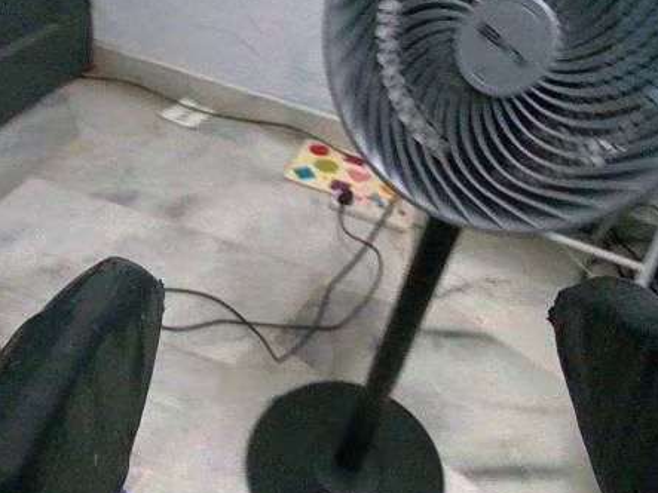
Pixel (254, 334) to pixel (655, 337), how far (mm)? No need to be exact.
975 mm or so.

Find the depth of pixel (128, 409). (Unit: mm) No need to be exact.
Looks like 84 mm.

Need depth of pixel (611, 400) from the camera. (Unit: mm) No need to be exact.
Close to 85 mm.

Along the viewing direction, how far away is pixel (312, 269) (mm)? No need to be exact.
1169 mm or so.

